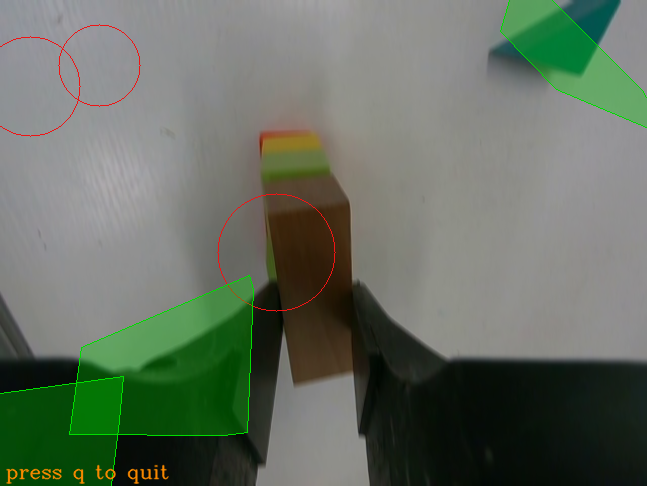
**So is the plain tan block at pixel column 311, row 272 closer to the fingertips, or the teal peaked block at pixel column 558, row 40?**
the plain tan block

